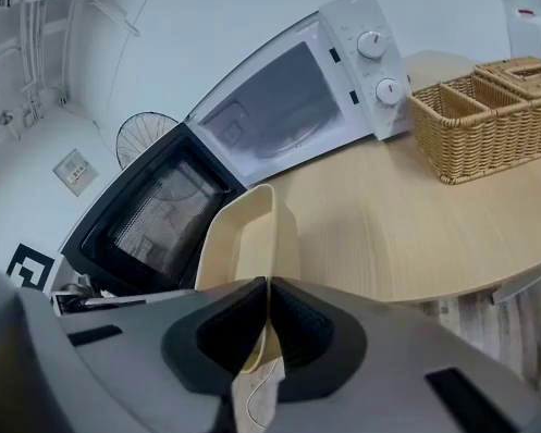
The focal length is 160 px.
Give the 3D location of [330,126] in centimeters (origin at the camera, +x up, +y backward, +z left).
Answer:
(17.7, -28.9, -12.0)

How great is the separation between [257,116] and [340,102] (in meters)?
0.164

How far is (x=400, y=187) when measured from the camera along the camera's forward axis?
0.200 metres

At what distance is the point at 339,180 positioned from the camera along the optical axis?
0.285 m

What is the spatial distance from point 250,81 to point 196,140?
18.2 centimetres

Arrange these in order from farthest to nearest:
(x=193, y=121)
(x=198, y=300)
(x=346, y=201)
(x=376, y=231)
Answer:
1. (x=193, y=121)
2. (x=346, y=201)
3. (x=376, y=231)
4. (x=198, y=300)

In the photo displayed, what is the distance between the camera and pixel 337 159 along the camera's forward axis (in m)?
0.317

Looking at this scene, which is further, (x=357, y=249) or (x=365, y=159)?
(x=365, y=159)

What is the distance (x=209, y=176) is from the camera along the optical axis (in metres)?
0.373

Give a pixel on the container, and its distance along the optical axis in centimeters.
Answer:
(240, 236), 22.2 centimeters

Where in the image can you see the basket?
(495, 111)

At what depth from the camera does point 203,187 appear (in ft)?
1.186

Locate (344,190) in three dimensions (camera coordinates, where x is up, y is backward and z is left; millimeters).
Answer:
(42, -262, -125)

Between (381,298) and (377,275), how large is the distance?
2.6 centimetres

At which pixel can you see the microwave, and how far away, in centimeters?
[293, 95], 25.4 centimeters

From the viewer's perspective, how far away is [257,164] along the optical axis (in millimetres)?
399

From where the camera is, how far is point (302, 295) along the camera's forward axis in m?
0.086

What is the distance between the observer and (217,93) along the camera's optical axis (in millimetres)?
263

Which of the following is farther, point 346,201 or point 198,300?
point 346,201

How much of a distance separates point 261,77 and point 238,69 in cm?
4.4
